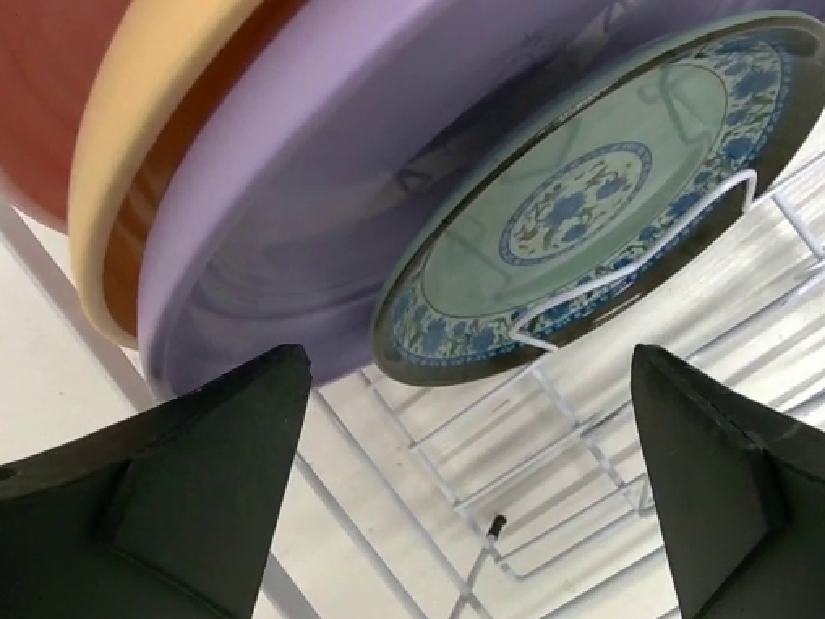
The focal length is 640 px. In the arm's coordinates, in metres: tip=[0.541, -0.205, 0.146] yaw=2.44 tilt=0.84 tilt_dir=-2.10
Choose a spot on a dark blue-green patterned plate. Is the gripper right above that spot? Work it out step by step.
Dark blue-green patterned plate: at (449, 289)
Spot straight below the gripper: (513, 321)
Error right in the picture ≈ -0.014 m
Error up in the picture ≈ 0.014 m
Picture right, in the arm's axes = (cos(yaw), sin(yaw)) = (cos(2.44), sin(2.44)) = (-0.764, 0.645)
Picture up, in the arm's axes = (-sin(yaw), cos(yaw)) = (-0.645, -0.764)
Move = error right · picture right + error up · picture up = -0.014 · (-0.764, 0.645) + 0.014 · (-0.645, -0.764) = (0.002, -0.020) m
Target = tip + move = (0.541, -0.205) + (0.002, -0.020) = (0.543, -0.225) m
Distance to move = √(0.002² + (-0.020)²) = 0.02010 m
Lined up (within 0.02 m)? 0.02010 ≥ 0.02, so no
